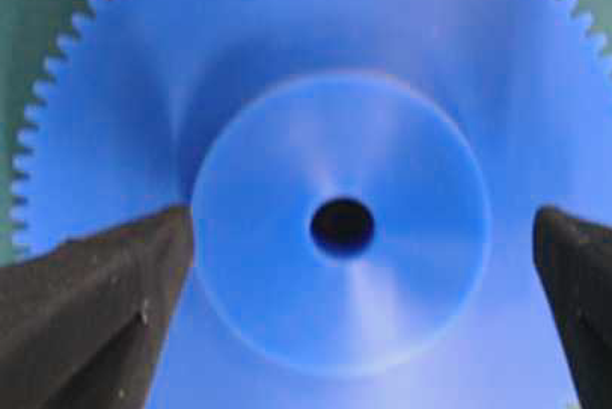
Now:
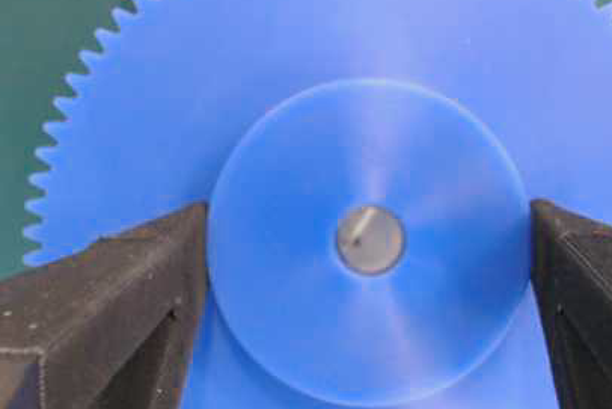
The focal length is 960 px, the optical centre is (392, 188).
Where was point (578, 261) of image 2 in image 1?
on the gripper
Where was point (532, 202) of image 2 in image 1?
moved
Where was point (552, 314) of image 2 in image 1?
on the gripper
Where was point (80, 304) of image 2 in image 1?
on the gripper
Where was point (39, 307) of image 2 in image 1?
on the gripper
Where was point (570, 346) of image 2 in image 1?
on the gripper
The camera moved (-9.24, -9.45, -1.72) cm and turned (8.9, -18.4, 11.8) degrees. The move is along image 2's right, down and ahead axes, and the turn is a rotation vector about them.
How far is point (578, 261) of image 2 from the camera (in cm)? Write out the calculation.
Match in image 1: it moves with the camera, so can't triangulate
Estimated depth ≈ 12.1 cm
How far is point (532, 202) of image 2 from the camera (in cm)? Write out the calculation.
Match in image 1: it moved, so can't triangulate
Estimated depth ≈ 14.7 cm
